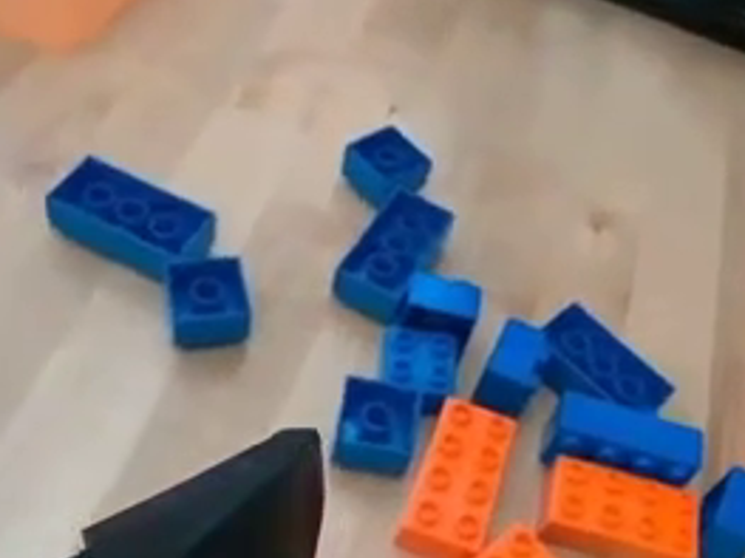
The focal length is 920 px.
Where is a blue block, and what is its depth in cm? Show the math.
Position in the image: (117, 216)
Edges: (58, 187), (202, 254)
Size in the image = sqrt((202 - 58)**2 + (254 - 187)**2) = 159 px
Physical size ~ 7.0 cm
Depth = focal length * physical size / size in the image = 920 * 7.0 / 159 = 40.5 cm
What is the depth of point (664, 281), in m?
0.495
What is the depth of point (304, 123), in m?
0.490
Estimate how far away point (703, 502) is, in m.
0.401
